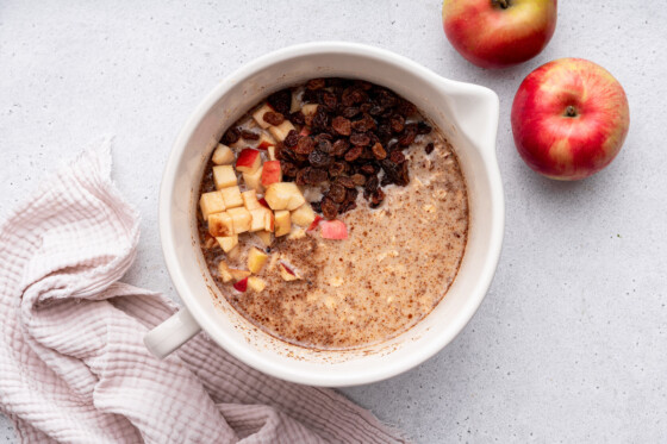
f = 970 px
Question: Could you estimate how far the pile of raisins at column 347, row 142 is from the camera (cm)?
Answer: 58.3

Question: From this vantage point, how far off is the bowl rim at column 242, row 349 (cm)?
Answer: 52.9

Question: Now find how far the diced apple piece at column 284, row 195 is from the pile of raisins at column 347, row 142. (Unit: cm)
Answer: 5.1

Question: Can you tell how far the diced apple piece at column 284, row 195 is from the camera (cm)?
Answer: 57.3

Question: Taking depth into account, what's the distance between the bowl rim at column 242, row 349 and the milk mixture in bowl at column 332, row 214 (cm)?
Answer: 10.2

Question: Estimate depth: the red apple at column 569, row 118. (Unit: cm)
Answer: 59.5

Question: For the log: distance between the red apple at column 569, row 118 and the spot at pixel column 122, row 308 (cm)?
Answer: 30.6

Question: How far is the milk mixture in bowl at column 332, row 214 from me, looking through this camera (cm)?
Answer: 58.0

